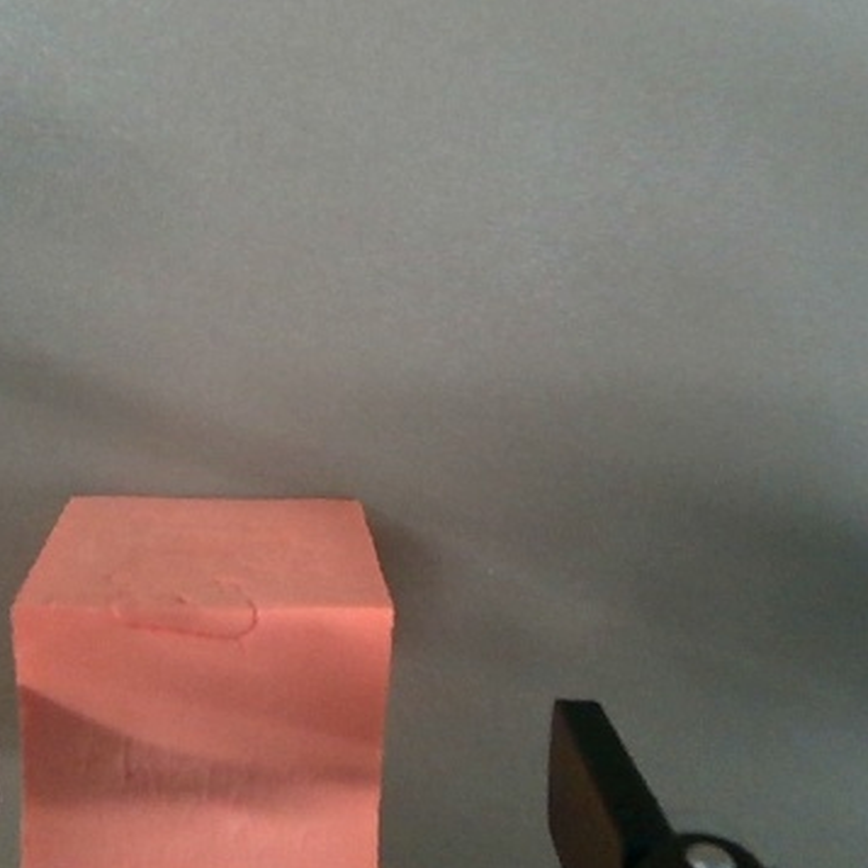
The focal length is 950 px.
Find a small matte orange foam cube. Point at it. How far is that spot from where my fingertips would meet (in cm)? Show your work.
Where the fingertips would meet: pixel (274, 753), depth: about 16.4 cm
Small matte orange foam cube: pixel (205, 640), depth: about 14.1 cm
Ahead = object depth - fingertip depth = 14.1 - 16.4 = -2.3 cm
Right of the fingertips: about -0.9 cm
Down from the fingertips: about -2.6 cm
Distance = sqrt(ahead^2 + right^2 + down^2) = sqrt((-2.3)^2 + (-0.9)^2 + (-2.6)^2) = 3.6 cm
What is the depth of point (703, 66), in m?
0.19
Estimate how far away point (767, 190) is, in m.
0.19
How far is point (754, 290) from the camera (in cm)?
19.7
